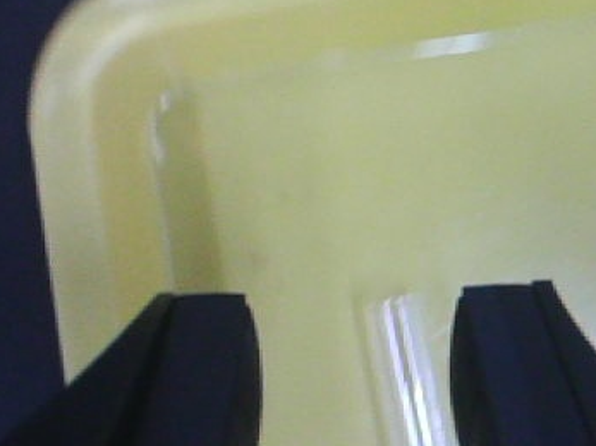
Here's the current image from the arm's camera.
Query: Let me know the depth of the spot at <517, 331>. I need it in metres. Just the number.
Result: 0.094
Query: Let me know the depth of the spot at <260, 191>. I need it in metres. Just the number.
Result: 0.242
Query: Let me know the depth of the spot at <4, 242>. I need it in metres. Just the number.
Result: 0.238
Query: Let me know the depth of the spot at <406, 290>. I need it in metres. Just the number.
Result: 0.242
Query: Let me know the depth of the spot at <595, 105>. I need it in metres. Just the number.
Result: 0.245
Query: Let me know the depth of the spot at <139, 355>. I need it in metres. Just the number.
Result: 0.094
